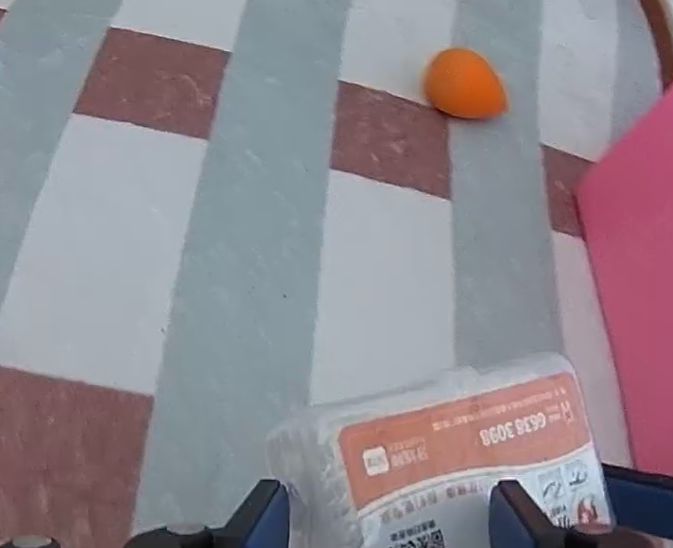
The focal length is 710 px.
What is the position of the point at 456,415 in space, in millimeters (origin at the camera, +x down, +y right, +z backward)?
(32, 27, -157)

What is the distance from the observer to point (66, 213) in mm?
299

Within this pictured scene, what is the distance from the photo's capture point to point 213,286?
0.304m

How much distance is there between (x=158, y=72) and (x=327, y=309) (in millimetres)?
158

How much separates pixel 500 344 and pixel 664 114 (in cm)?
14.8

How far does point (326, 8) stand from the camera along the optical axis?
41.4cm

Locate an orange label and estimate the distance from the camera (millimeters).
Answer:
[472, 434], 157 millimeters

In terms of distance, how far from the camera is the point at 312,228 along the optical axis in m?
0.335

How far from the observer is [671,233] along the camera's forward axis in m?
0.317

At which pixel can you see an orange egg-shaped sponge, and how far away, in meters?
(465, 83), 0.385 meters

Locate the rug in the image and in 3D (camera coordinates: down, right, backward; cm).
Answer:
(0, 223), at (-2.4, -14.8, -28.7)

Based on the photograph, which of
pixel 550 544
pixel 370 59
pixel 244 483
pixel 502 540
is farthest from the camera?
pixel 370 59

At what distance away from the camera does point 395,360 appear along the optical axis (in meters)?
0.313

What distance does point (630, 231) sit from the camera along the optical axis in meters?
0.349

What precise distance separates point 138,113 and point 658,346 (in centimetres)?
28.1

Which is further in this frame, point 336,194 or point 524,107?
point 524,107

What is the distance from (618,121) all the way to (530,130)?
0.222ft

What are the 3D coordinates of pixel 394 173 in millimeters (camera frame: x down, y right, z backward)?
(-53, 30, -370)

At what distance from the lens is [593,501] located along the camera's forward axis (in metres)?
0.168

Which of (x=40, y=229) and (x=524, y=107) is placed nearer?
(x=40, y=229)
